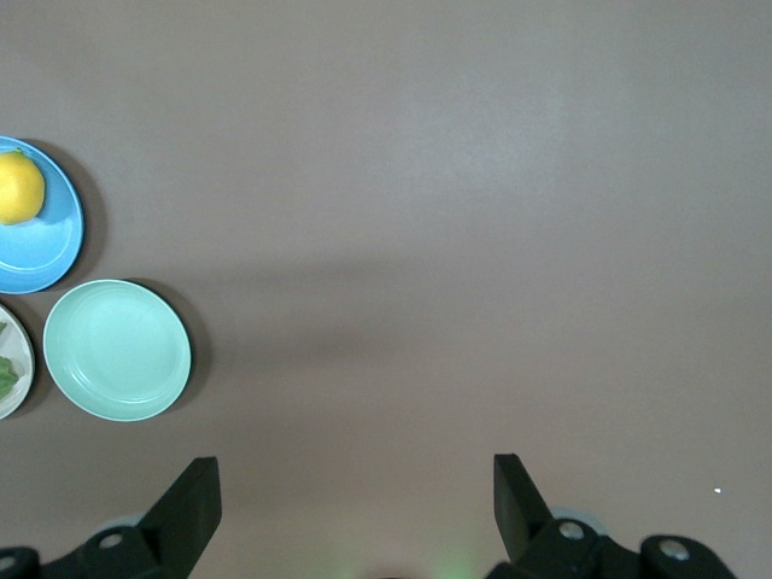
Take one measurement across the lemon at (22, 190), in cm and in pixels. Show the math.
Real size ~ 8.3 cm
Opposite edges: (22, 152), (22, 222)
Size in pixels = 222 - 152 = 70 px
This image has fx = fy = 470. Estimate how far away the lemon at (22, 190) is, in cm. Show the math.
Distance = focal length * real size / size in pixels = 470 * 8.3 / 70 = 55.7 cm
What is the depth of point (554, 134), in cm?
56.4
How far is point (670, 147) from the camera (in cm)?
56.2
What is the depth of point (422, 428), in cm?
65.4
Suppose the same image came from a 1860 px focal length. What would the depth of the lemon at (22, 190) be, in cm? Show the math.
Distance = focal length * real size / size in pixels = 1860 * 8.3 / 70 = 220.5 cm
